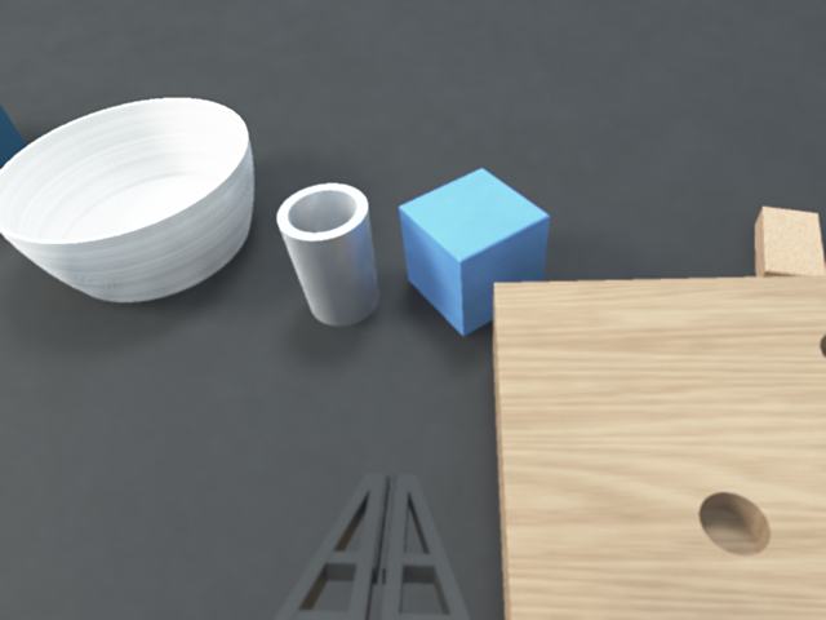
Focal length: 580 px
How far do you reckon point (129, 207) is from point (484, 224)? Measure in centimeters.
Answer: 24.8cm.
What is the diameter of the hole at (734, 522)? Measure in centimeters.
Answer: 1.9cm.
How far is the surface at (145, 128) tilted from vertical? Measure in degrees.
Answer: 10°.
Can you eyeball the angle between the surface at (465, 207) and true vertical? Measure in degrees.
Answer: 90°.
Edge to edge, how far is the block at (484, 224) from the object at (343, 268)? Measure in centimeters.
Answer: 1.6cm.
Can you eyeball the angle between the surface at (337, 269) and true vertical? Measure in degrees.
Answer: 2°.
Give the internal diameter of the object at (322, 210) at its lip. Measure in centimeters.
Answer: 3.3cm.
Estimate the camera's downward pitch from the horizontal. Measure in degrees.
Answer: 47°.
